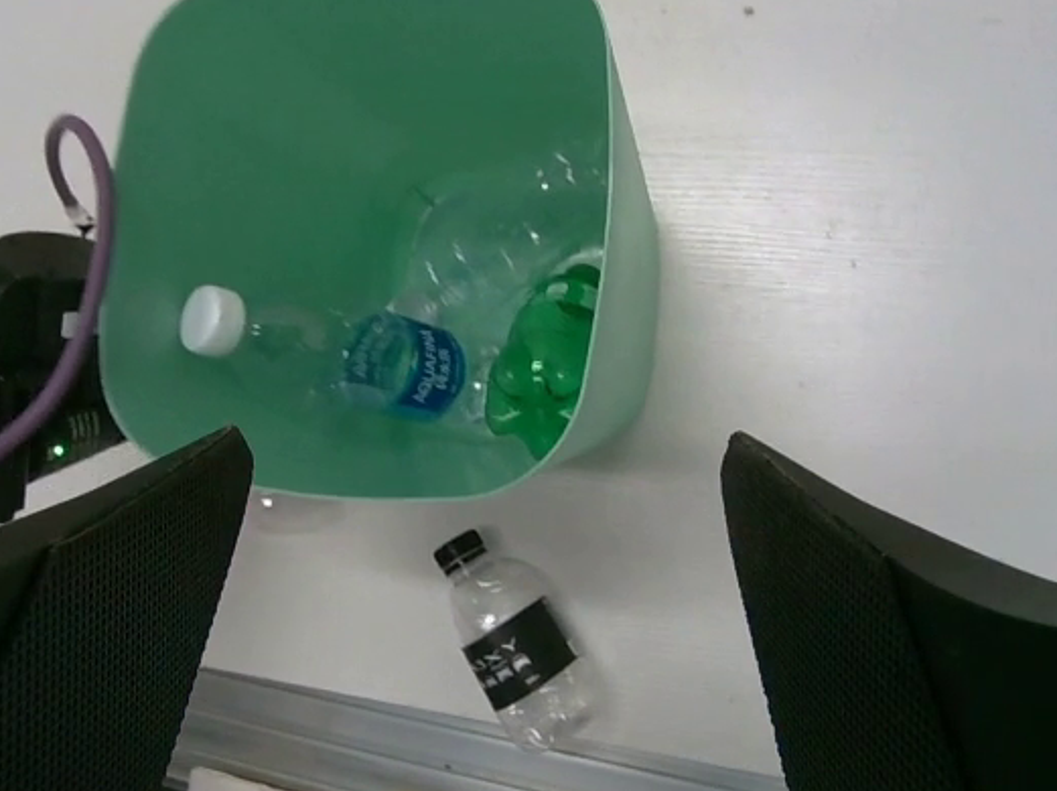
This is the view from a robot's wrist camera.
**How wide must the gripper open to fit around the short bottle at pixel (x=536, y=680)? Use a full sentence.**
From the image, the width of the short bottle at pixel (x=536, y=680) is estimated at 6.0 centimetres.

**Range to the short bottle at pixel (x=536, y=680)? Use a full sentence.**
Measured from the camera, the short bottle at pixel (x=536, y=680) is 46.2 centimetres away.

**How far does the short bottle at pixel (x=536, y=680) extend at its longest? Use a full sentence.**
Taking its longest dimension, the short bottle at pixel (x=536, y=680) measures about 13.4 centimetres.

